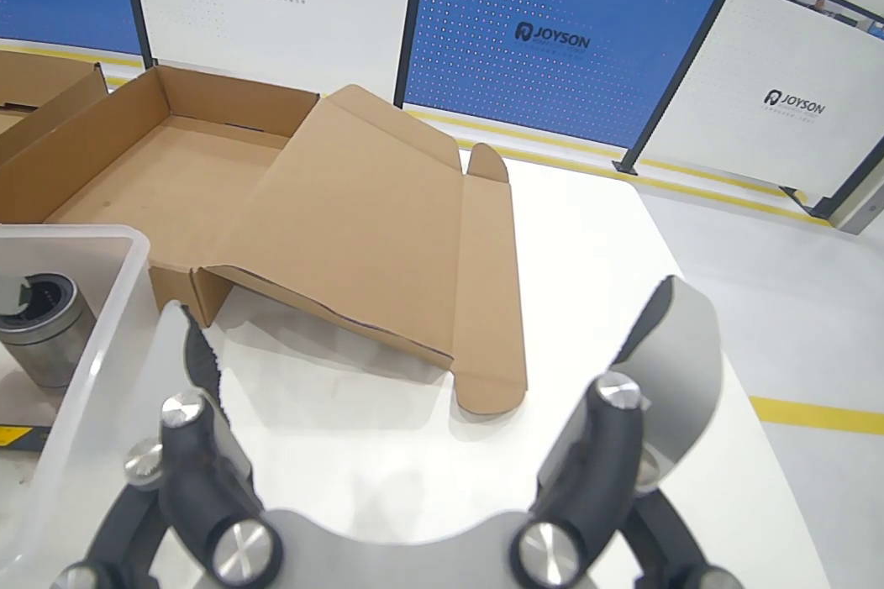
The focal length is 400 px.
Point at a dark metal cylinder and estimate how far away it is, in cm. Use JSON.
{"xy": [48, 335], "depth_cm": 22.6}
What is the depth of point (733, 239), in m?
1.983
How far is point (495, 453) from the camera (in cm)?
28.7
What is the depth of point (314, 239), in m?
0.334
